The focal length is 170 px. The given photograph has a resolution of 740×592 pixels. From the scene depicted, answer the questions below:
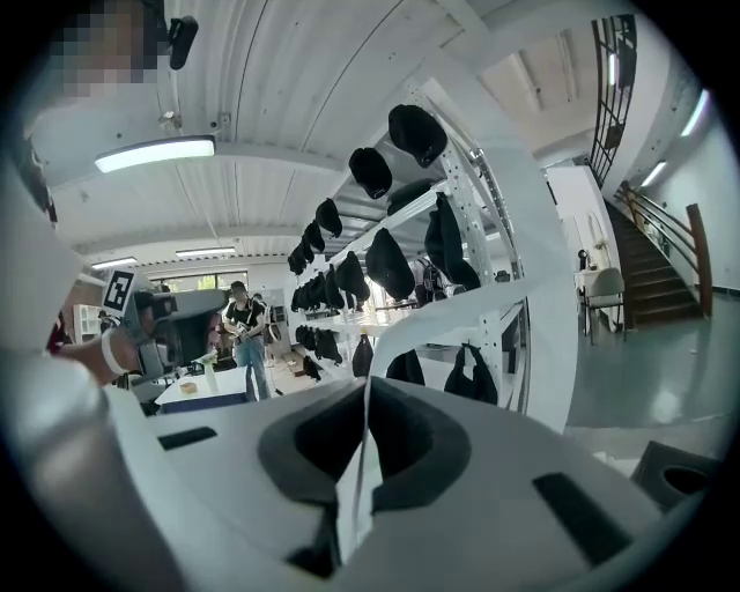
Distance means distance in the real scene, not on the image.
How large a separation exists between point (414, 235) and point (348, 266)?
36.7 centimetres

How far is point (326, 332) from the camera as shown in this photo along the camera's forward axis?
1.182 m

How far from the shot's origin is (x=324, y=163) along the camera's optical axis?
1638 mm

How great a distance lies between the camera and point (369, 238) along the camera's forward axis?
732 millimetres

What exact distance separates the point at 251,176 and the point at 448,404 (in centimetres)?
263.8

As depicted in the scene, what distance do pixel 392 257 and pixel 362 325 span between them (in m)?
0.423

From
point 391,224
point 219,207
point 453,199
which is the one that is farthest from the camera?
point 219,207

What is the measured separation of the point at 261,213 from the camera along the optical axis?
8.275 ft

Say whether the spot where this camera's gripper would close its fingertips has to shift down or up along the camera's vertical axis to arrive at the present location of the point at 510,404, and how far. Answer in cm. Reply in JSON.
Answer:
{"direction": "down", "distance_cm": 45.2}

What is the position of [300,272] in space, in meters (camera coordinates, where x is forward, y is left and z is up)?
(1.750, 0.732, 0.210)

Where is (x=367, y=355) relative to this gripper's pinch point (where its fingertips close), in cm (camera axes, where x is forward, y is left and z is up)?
(64.9, 0.4, -23.2)

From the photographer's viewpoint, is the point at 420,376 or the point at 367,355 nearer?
the point at 420,376

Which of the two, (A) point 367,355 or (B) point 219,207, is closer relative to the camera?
(A) point 367,355

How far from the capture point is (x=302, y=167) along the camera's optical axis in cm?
154.5

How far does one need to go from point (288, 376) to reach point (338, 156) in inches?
136.86

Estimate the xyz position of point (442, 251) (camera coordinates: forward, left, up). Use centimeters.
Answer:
(38.3, -17.0, 9.5)

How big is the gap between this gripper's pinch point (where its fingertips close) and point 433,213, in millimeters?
427

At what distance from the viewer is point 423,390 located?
0.085 meters

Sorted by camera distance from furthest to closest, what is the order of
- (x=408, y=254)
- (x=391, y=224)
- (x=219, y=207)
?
(x=219, y=207)
(x=408, y=254)
(x=391, y=224)

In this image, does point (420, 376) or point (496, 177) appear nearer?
point (420, 376)

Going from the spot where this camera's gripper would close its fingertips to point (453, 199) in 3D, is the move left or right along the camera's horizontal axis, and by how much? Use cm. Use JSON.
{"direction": "right", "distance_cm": 23.0}

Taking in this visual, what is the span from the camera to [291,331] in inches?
168.44

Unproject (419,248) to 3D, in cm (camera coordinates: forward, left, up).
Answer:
(109.2, -32.3, 28.9)

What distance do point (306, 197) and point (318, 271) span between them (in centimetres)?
186.1

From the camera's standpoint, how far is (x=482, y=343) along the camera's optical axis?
0.388m

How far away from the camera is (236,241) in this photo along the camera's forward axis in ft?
10.388

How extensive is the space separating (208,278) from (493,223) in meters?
5.806
